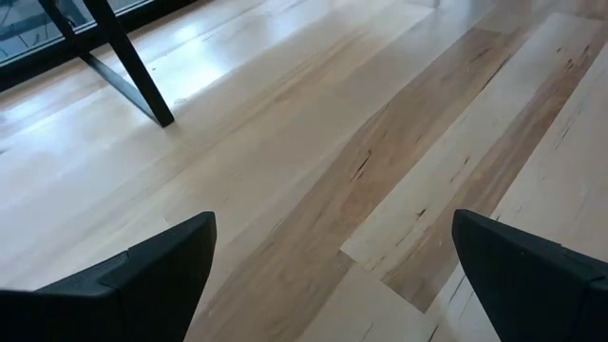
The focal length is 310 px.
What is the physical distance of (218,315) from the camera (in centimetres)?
13.4

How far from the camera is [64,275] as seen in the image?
158mm

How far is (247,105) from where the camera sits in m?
0.232

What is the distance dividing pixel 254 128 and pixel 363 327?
0.142 meters

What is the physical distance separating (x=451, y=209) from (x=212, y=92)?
0.197m

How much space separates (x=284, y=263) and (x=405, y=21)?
25.1cm

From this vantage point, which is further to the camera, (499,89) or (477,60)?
(477,60)

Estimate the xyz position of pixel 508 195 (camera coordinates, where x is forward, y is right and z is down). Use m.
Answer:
(0.153, 0.102, 0.011)

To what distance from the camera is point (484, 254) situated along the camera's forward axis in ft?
0.293

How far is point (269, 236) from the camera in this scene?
0.514 ft

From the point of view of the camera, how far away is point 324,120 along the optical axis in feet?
0.686

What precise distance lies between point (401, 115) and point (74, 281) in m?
0.187

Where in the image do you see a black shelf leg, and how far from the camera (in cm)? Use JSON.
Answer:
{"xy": [128, 62], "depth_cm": 18.8}

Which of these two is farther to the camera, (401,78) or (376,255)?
(401,78)

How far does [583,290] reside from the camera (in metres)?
0.061

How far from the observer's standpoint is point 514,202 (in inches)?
5.91

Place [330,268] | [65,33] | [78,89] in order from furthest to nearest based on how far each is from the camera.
[65,33] > [78,89] > [330,268]

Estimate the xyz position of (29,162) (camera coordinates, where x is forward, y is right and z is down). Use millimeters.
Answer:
(224, -203, -8)
